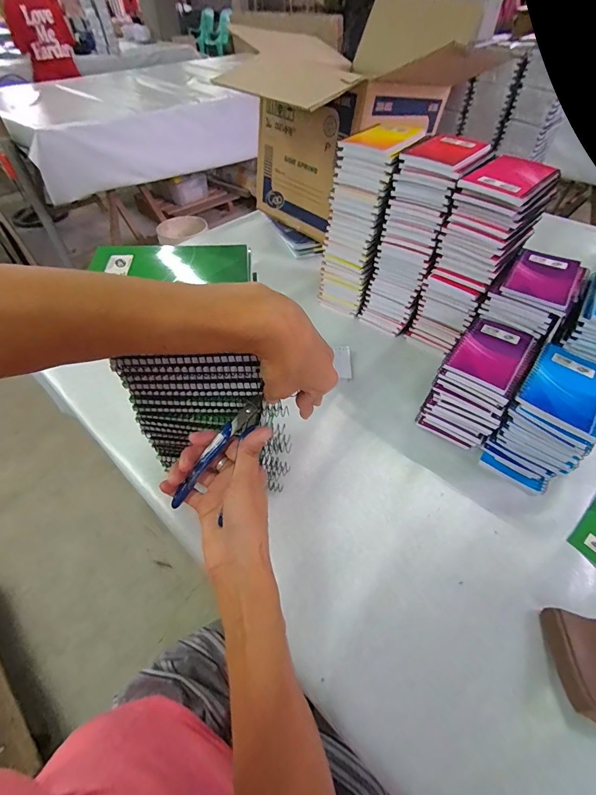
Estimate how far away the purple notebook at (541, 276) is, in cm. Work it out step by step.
Edge pixels: (509, 270), (579, 288)
True span ≈ 10.2 cm
Apparent span = sqrt((579 - 509)^2 + (288 - 270)^2) = 72 px
Focal length ≈ 350 px
Depth = focal length * true span / apparent span = 350 * 10.2 / 72 = 49.6 cm
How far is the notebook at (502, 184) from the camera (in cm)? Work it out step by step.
Edge pixels: (458, 186), (560, 175)
True span ≈ 13.3 cm
Apparent span = sqrt((560 - 458)^2 + (186 - 175)^2) = 103 px
Depth = focal length * true span / apparent span = 350 * 13.3 / 103 = 45.2 cm
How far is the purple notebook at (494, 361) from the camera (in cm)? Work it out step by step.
Edge pixels: (459, 339), (531, 361)
True span ≈ 10.3 cm
Apparent span = sqrt((531 - 459)^2 + (361 - 339)^2) = 75 px
Depth = focal length * true span / apparent span = 350 * 10.3 / 75 = 48.1 cm
